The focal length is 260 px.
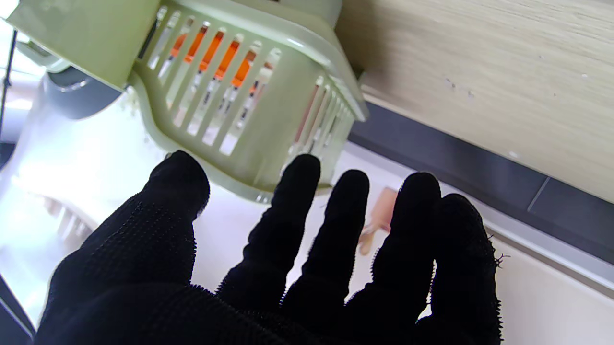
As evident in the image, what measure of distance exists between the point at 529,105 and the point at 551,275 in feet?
1.21

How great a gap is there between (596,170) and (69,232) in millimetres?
1369

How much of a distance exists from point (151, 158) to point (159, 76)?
71.1 cm

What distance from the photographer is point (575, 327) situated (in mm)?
426

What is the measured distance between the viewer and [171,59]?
0.822ft

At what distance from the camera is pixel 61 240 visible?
94.8 centimetres

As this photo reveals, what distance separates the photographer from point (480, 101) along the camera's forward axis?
0.988 ft

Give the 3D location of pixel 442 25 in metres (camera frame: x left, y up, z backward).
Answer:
(-0.113, 0.120, -0.203)

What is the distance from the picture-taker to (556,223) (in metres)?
0.44

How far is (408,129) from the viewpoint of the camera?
554mm

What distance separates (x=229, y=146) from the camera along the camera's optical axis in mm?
225

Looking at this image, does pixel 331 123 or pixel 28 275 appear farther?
pixel 28 275

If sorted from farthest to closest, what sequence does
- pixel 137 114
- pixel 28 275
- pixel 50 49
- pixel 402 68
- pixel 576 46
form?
pixel 28 275, pixel 137 114, pixel 402 68, pixel 50 49, pixel 576 46

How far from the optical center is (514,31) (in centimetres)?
17.5

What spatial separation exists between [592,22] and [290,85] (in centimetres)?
18.7

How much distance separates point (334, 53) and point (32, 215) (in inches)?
51.41

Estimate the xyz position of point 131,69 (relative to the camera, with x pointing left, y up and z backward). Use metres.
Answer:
(0.159, 0.103, -0.247)

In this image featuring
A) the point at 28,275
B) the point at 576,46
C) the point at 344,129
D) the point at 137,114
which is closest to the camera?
the point at 576,46

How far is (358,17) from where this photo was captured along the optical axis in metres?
0.25

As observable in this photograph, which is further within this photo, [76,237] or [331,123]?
[76,237]

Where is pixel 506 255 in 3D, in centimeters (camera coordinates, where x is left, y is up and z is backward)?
(-38.0, -14.1, -47.7)

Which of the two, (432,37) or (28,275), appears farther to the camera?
(28,275)

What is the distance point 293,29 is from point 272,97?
0.175 ft
